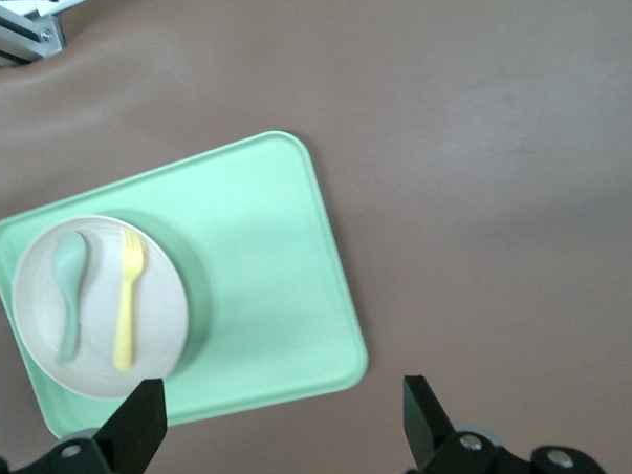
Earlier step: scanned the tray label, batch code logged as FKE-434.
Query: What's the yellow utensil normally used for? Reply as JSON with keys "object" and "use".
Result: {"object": "yellow fork", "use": "picking up and eating food"}
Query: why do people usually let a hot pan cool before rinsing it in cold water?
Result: The sudden temperature change can warp or crack the pan.
Query: Determine whether the tray at 257,265 is located at a distance greater than 32 in from the camera.
Result: no
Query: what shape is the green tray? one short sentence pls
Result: It's a rectangle with rounded corners.
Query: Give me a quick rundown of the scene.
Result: A mint green tray sits on a brown surface, with a whitish round plate on its left side. A green spoon and a yellow fork lie on the plate. Black gripper fingers show at the bottom edge, and part of a metal frame is visible in the top left corner.
Query: Please report the distance between the lens and the point at 42,105. [inches] Reply in plain English.
Result: The point at 42,105 is at a depth of 16.7 in.
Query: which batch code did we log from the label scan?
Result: FKE-434
